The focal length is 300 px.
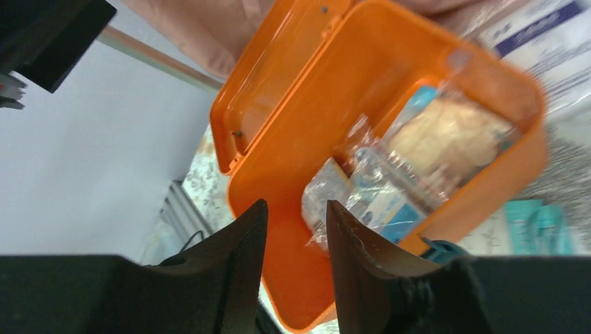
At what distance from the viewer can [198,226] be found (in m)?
0.543

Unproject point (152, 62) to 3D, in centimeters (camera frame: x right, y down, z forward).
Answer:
(-19.5, -14.5, 40.1)

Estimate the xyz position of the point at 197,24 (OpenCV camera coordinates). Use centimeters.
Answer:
(-13.5, -19.6, 40.2)

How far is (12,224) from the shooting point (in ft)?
1.648

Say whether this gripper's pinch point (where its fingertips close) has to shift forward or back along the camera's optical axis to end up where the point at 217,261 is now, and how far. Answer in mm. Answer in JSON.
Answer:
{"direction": "back", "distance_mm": 74}

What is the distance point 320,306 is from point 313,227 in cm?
9.4

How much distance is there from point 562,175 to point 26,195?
27.78 inches

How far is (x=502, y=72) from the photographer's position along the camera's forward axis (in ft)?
0.516

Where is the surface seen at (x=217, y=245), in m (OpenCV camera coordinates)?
(-0.024, 0.022, 0.088)

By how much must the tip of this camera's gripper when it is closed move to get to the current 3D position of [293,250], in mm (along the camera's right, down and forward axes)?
(-4, 60, 143)

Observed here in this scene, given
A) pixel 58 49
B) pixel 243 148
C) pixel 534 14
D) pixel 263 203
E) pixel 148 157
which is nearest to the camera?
pixel 263 203

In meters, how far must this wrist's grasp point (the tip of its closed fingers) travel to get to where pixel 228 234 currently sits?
0.056

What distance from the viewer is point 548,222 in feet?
0.710

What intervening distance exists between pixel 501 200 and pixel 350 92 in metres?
0.152

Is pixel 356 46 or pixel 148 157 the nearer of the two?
pixel 356 46

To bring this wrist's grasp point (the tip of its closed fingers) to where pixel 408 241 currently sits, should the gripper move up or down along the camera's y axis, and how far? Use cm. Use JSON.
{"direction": "down", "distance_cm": 2.1}

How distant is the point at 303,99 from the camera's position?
264 mm

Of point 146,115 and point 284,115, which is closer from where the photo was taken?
point 284,115

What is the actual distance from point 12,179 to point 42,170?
3.9 centimetres

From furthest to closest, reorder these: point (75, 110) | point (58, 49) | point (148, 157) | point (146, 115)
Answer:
1. point (148, 157)
2. point (146, 115)
3. point (75, 110)
4. point (58, 49)

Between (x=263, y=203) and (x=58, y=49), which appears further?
(x=58, y=49)

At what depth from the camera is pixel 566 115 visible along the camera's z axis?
0.742ft

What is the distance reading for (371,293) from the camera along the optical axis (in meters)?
0.060

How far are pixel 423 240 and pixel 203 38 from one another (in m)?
0.385

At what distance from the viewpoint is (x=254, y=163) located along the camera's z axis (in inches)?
11.45

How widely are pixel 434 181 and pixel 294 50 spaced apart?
226 millimetres

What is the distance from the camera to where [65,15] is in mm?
149
